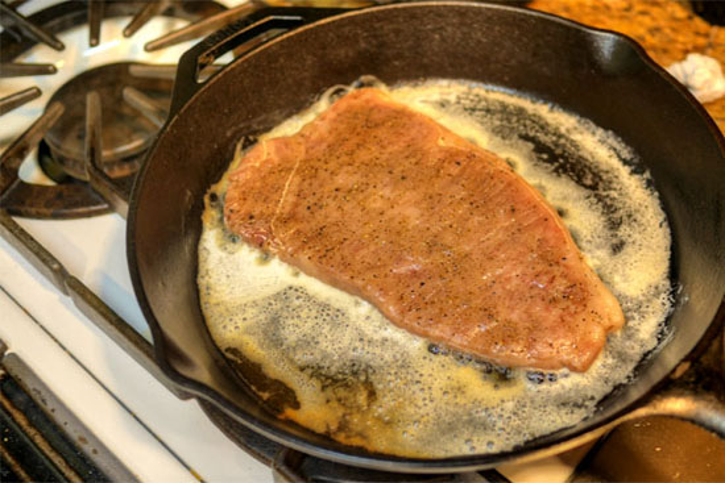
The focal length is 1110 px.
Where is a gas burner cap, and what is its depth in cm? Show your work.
Position in the image: (114, 120)
Edges: (59, 163), (149, 78)
Apparent size = √((149 − 59)² + (163 − 78)²) = 124 px
True size ≈ 7.7 cm
Distance = focal length × true size / apparent size = 1110 × 7.7 / 124 = 68.9 cm
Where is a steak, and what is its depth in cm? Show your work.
Position in the image: (422, 234)
Edges: (252, 148), (616, 329)
Apparent size = √((616 − 252)² + (329 − 148)²) = 407 px
True size ≈ 22.3 cm
Distance = focal length × true size / apparent size = 1110 × 22.3 / 407 = 60.8 cm
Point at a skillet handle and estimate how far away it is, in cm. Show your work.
Position in the image: (239, 45)
Edges: (174, 82), (347, 8)
Apparent size = √((347 − 174)² + (82 − 8)²) = 188 px
True size ≈ 10.7 cm
Distance = focal length × true size / apparent size = 1110 × 10.7 / 188 = 63.2 cm
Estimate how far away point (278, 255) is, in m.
0.614
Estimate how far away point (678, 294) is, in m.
0.585
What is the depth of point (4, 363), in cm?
57.2
